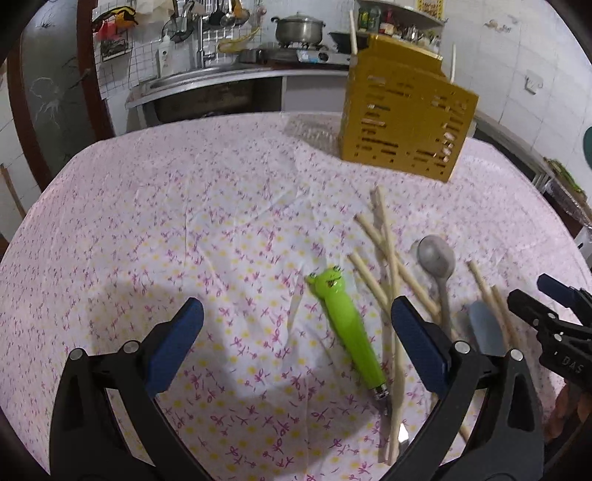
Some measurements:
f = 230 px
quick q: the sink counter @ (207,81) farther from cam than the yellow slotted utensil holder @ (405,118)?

yes

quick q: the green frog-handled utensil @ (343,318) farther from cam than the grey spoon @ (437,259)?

no

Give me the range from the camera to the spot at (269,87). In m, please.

0.831 m

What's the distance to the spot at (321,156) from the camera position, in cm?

25.7 cm

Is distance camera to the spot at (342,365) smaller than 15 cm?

yes

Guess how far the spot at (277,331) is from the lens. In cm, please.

12.4 cm

